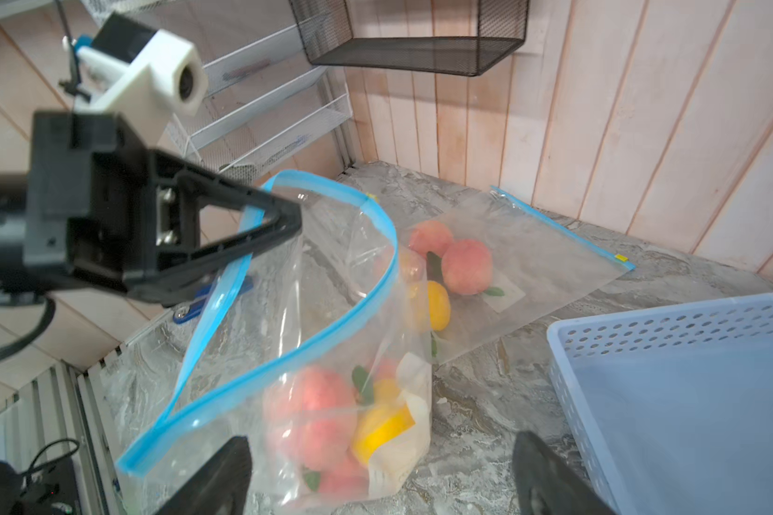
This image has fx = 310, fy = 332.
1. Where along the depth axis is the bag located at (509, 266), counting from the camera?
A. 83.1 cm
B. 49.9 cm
B
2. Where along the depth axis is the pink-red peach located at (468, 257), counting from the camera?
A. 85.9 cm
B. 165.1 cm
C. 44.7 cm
C
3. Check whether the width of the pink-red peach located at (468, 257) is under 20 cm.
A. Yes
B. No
A
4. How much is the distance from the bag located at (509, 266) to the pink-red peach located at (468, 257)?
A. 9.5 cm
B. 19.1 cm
A
